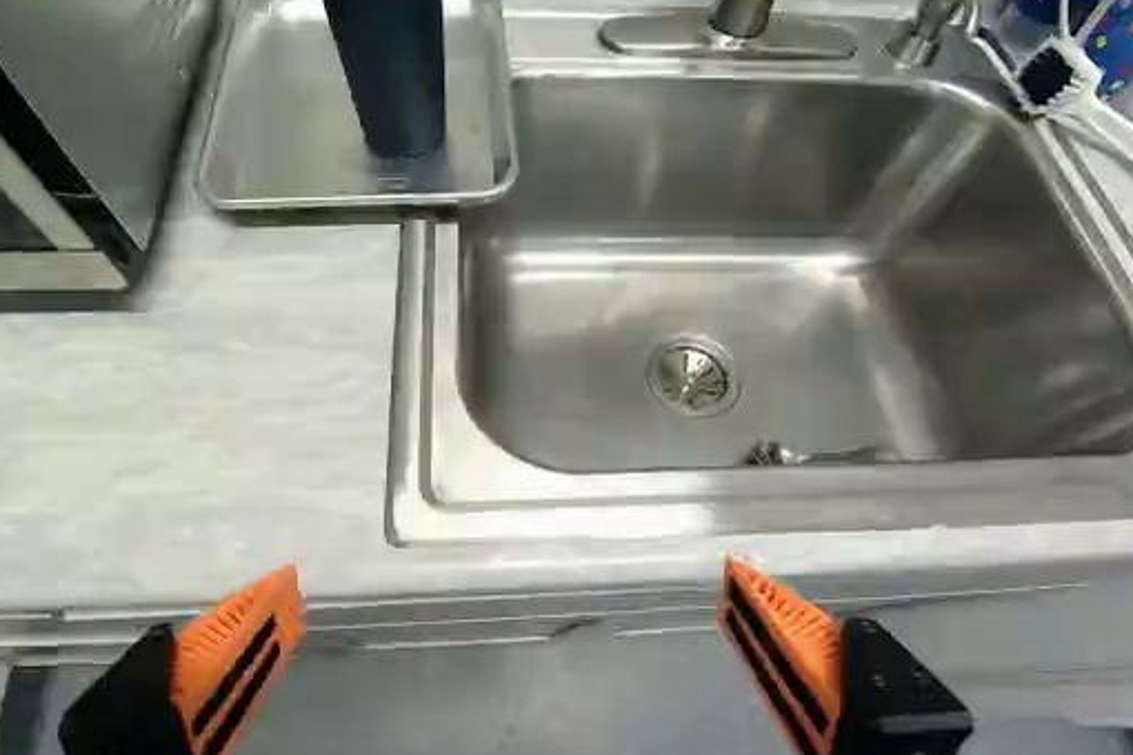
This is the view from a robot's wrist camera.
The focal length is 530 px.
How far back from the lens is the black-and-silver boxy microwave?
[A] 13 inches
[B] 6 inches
A
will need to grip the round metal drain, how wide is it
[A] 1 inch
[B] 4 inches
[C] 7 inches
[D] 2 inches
B
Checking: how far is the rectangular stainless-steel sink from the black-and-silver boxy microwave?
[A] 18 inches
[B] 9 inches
A
